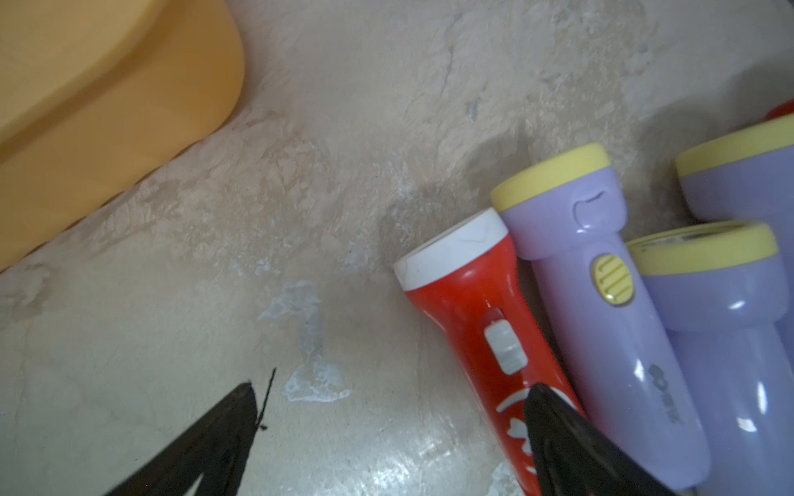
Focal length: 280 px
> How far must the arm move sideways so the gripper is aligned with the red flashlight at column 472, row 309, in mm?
It comes to 29 mm to the right.
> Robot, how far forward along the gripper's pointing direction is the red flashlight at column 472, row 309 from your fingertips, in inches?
Close to 0.8 in.
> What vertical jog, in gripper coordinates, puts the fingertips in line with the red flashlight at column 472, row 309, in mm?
It's 21 mm up.
